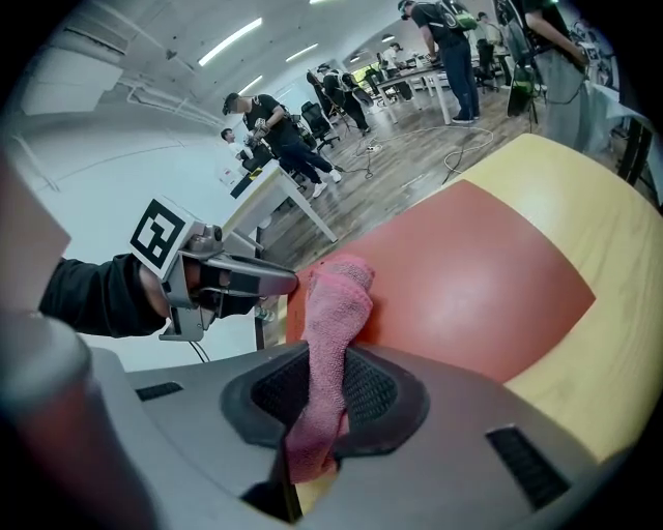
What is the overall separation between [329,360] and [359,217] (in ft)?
4.49

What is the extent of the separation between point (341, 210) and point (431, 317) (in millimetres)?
1570

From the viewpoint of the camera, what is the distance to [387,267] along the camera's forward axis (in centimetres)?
13.8

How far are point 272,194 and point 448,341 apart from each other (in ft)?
6.79

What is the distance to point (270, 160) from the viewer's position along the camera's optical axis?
1.47 m

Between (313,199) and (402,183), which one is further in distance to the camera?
(313,199)

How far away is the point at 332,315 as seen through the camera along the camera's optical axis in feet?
0.29

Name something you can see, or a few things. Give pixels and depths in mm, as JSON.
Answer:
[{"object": "cover", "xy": [467, 278], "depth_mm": 91}, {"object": "cloth", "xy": [335, 310], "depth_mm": 90}]

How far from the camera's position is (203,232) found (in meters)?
0.15

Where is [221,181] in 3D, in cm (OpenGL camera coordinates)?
(-203.2, 146.0, -240.8)

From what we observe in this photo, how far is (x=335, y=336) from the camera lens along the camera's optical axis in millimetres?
84

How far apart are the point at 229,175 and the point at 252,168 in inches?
24.17

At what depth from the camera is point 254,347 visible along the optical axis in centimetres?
110.1

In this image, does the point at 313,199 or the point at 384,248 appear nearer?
the point at 384,248

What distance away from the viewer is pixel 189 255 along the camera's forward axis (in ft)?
0.38

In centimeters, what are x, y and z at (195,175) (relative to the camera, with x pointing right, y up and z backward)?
(-206.3, 129.1, -178.1)

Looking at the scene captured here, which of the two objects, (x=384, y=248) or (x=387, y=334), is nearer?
(x=387, y=334)

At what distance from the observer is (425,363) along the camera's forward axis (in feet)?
0.22
